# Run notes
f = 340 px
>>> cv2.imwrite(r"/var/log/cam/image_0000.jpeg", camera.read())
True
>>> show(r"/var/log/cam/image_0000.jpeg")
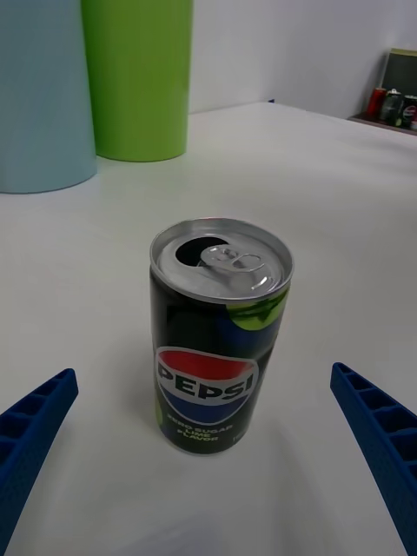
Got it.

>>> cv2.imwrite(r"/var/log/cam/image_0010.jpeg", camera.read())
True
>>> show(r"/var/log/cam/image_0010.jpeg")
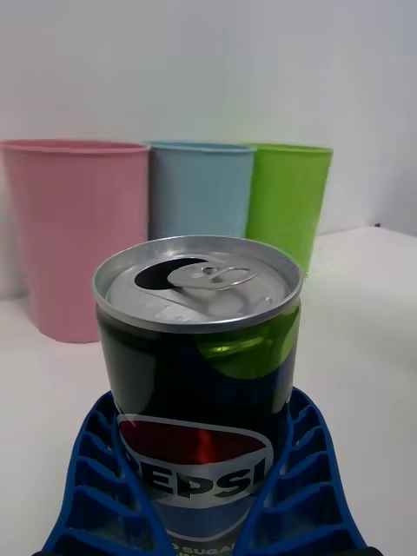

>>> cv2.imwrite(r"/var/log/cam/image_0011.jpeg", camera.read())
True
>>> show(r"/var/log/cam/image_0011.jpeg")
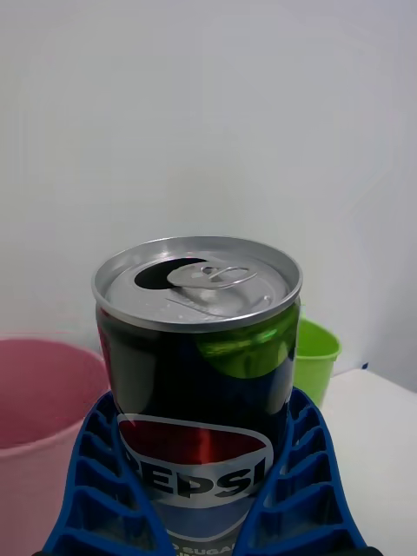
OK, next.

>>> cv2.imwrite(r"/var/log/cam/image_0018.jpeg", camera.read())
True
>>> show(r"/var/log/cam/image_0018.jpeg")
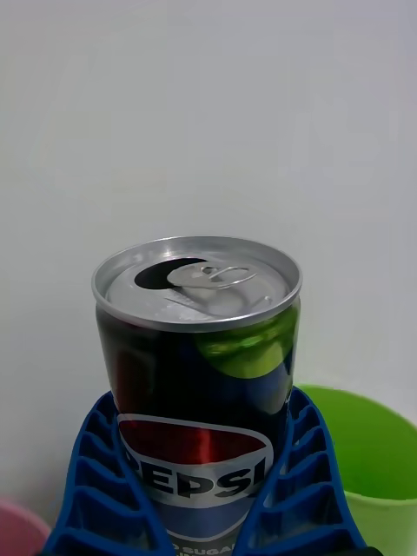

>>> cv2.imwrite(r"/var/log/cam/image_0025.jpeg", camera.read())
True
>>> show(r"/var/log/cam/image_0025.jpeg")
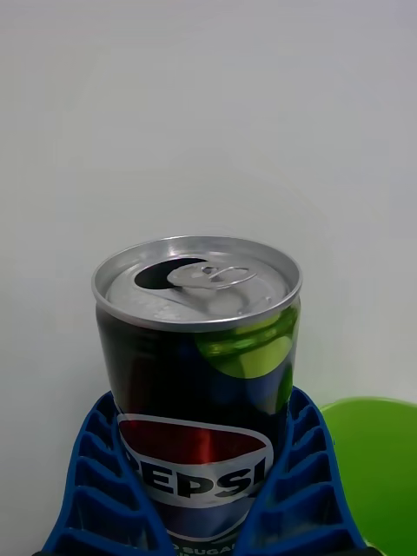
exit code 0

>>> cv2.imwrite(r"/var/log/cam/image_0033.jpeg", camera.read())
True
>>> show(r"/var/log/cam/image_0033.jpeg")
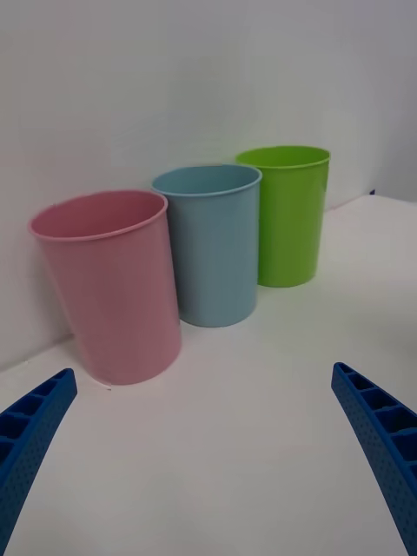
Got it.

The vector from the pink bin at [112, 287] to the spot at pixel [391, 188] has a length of 104.6 cm.
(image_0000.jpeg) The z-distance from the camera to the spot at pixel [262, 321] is 11.8 cm.
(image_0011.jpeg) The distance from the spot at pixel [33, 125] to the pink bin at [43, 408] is 28.2 cm.
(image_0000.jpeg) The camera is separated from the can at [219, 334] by 11.6 cm.
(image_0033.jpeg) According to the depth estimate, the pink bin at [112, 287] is 38.2 cm from the camera.
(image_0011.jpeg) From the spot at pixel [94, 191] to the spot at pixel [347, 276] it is 55.6 cm.
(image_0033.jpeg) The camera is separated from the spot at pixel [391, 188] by 109.7 cm.
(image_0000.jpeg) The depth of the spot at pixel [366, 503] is 15.6 cm.
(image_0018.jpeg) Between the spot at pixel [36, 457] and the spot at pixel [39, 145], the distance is 23.0 cm.
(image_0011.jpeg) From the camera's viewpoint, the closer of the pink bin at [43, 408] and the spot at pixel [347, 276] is the pink bin at [43, 408].
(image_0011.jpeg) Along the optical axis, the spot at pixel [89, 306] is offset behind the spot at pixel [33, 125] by 8.5 cm.
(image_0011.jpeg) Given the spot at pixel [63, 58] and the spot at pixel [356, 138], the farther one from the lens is the spot at pixel [356, 138].
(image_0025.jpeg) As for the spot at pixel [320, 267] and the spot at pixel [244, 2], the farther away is the spot at pixel [320, 267].
